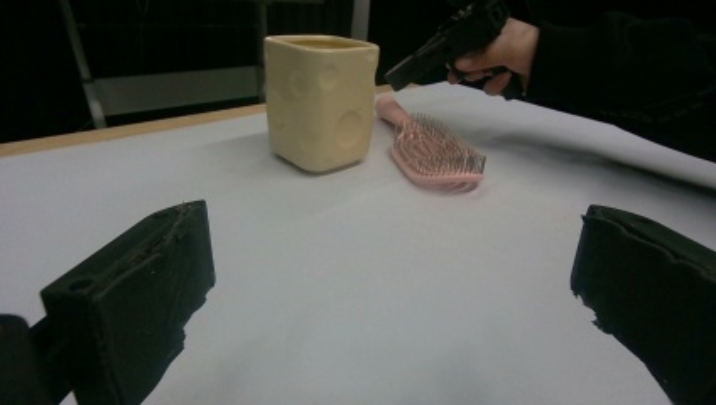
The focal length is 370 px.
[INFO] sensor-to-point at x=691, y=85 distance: 13.0 inches
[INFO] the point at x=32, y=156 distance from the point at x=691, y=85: 23.6 inches
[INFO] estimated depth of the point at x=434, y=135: 16.1 inches
